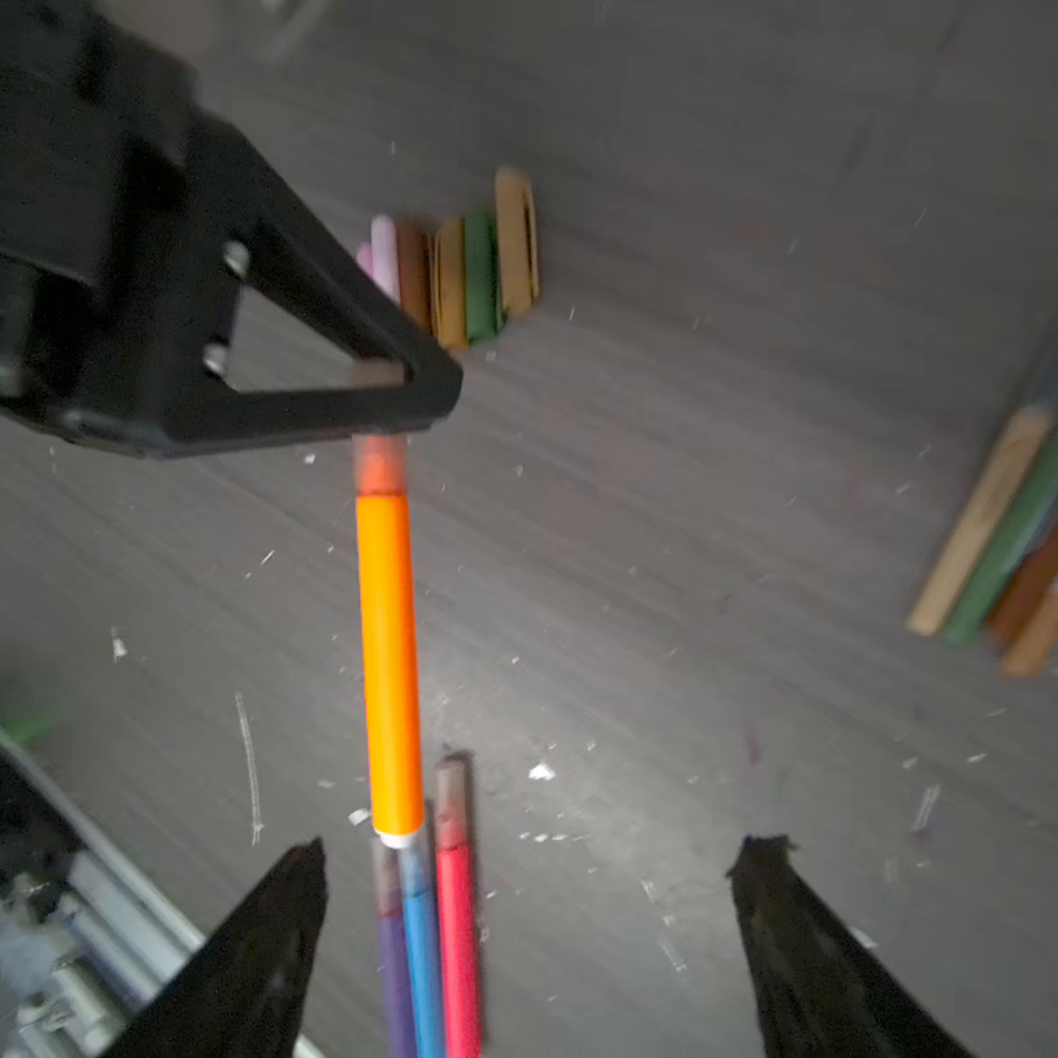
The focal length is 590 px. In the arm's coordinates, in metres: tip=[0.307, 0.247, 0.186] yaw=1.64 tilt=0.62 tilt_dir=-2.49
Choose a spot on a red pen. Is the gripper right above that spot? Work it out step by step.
Red pen: at (461, 994)
Spot straight below the gripper: (678, 673)
Offset right in the image ≈ -0.098 m
Offset up in the image ≈ -0.142 m
Image right, in the arm's axes = (cos(yaw), sin(yaw)) = (cos(1.64), sin(1.64)) = (-0.069, 0.998)
Image up, in the arm's axes = (-sin(yaw), cos(yaw)) = (-0.998, -0.069)
Move = offset right * image right + offset up * image up = -0.098 * (-0.069, 0.998) + (-0.142) * (-0.998, -0.069) = (0.148, -0.088) m
Target = tip + move = (0.307, 0.247) + (0.148, -0.088) = (0.455, 0.159) m
Length of the move = sqrt(0.148^2 + (-0.088)^2) = 0.172 m
Lined up (within 0.02 m)? 0.172 >= 0.02, so no
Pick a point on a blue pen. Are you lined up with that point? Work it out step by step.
Blue pen: at (426, 949)
Spot straight below the gripper: (678, 673)
Offset right in the image ≈ -0.117 m
Offset up in the image ≈ -0.127 m
Image right, in the arm's axes = (cos(yaw), sin(yaw)) = (cos(1.64), sin(1.64)) = (-0.069, 0.998)
Image up, in the arm's axes = (-sin(yaw), cos(yaw)) = (-0.998, -0.069)
Move = offset right * image right + offset up * image up = -0.117 * (-0.069, 0.998) + (-0.127) * (-0.998, -0.069) = (0.135, -0.108) m
Target = tip + move = (0.307, 0.247) + (0.135, -0.108) = (0.442, 0.139) m
Length of the move = sqrt(0.135^2 + (-0.108)^2) = 0.173 m
Lined up (within 0.02 m)? 0.173 >= 0.02, so no
